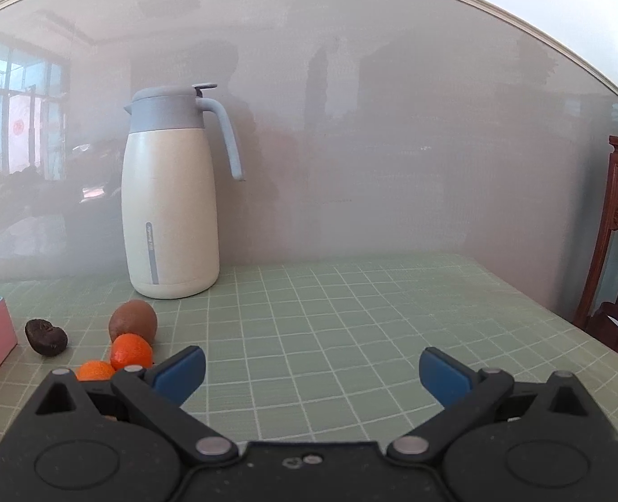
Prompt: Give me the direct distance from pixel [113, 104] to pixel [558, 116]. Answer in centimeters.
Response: Close to 92.1 centimeters.

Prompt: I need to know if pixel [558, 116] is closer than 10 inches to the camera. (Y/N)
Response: N

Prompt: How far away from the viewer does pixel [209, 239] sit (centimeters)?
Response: Estimated at 40.9 centimeters.

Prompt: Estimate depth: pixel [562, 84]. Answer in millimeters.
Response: Somewhere near 574 millimeters.

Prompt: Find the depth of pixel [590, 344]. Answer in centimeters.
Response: It's 28.6 centimeters away.

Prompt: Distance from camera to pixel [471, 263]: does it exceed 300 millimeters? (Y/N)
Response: Y

